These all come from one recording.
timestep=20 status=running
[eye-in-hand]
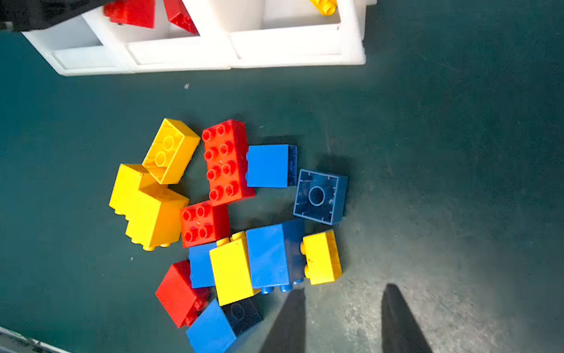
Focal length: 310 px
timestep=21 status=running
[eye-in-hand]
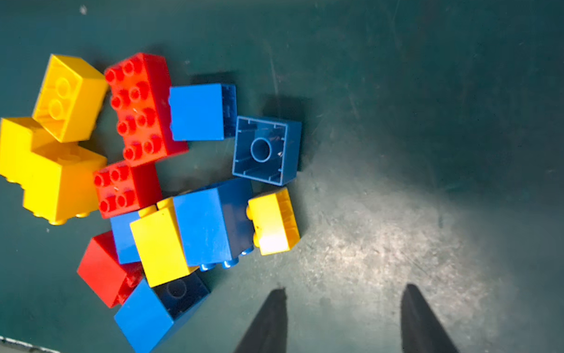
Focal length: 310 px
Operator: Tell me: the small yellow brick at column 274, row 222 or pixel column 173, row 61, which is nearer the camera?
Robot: small yellow brick at column 274, row 222
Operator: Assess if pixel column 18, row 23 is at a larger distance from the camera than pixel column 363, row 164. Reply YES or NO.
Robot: YES.
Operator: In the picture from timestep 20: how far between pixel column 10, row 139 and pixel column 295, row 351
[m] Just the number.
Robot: 0.564
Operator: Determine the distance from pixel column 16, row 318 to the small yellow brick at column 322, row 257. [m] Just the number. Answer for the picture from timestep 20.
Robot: 0.412
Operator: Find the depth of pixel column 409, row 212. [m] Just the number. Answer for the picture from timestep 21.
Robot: 0.170
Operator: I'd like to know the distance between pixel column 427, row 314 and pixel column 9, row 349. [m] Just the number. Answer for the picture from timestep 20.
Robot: 0.476
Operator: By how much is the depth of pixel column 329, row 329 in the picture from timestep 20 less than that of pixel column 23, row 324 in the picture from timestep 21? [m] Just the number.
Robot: 0.085
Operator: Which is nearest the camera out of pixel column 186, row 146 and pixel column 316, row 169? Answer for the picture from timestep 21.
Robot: pixel column 316, row 169
